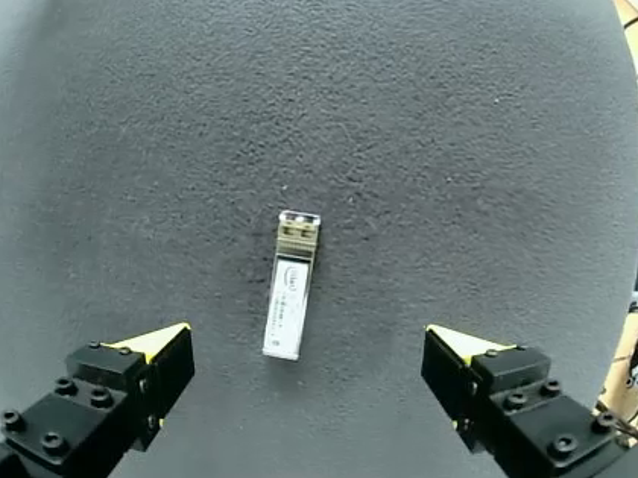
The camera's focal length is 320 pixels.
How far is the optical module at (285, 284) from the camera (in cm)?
11.5
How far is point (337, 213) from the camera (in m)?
0.12
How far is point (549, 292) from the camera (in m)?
0.11
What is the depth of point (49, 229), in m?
0.12
